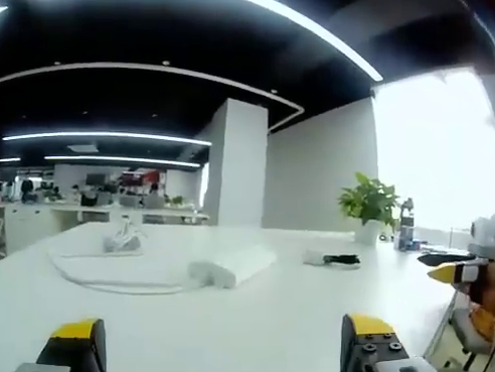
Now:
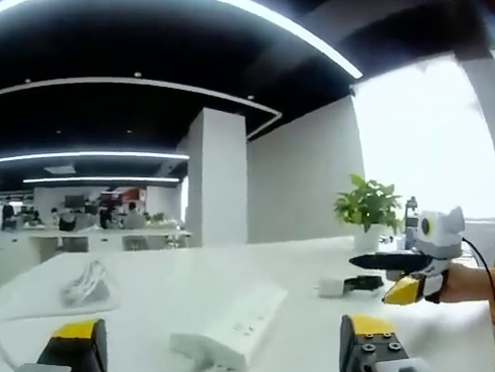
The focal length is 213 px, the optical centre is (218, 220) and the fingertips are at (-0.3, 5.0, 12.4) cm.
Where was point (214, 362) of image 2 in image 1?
[215, 282]
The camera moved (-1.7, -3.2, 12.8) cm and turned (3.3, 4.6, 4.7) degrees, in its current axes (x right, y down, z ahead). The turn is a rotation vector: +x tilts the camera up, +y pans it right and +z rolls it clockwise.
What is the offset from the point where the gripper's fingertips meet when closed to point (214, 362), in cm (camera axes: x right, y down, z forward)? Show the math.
Same point in image 1: (215, 282)
Lens distortion: too large to triangulate
Estimated depth ≈ 19.0 cm
Right of the camera ≈ -0.3 cm
Down from the camera ≈ 15.0 cm
From the fingertips = (right, down, depth) − fingertips = (-0.3, 15.0, 19.0) − (-0.3, 5.0, 12.4) = (0.0, 10.0, 6.6) cm
Between the fingers? no
